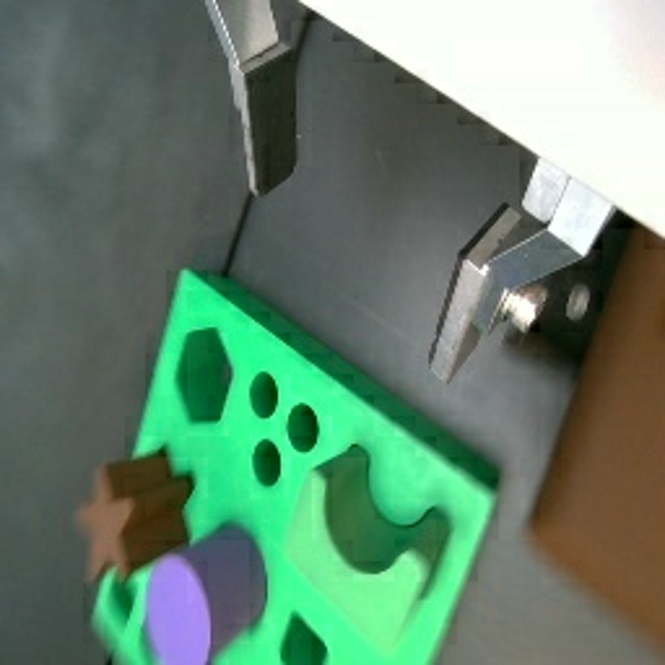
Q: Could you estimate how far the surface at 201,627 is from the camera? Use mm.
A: About 210 mm.
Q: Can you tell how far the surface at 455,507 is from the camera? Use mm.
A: Around 202 mm.
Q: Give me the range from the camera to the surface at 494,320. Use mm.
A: It's 114 mm away.
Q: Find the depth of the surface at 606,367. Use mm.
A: The camera is 149 mm from the surface at 606,367.
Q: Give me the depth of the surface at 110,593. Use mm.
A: Roughly 317 mm.
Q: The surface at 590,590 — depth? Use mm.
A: 135 mm, roughly.
